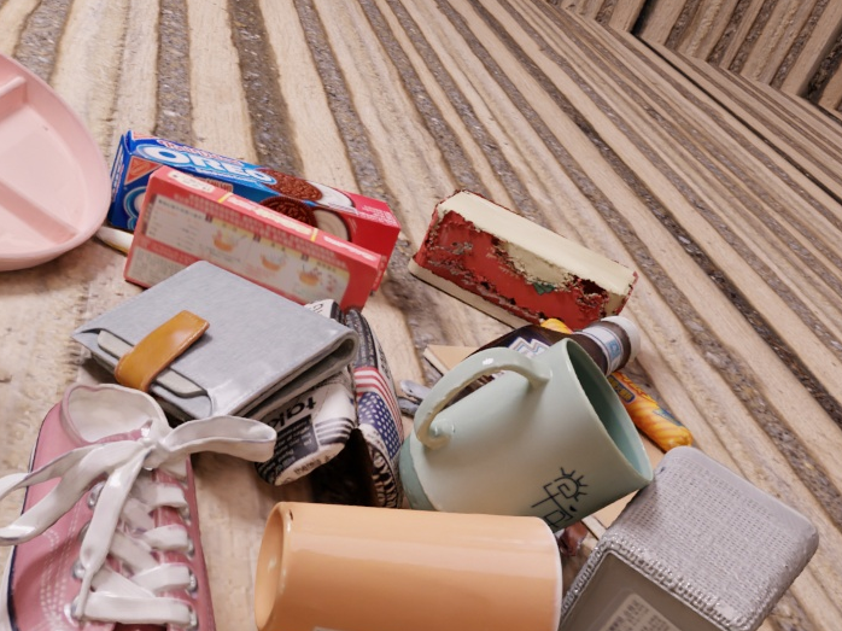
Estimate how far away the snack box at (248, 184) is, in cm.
80.4
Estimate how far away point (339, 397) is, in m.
0.597
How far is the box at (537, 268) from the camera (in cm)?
89.0
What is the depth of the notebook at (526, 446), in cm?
74.9
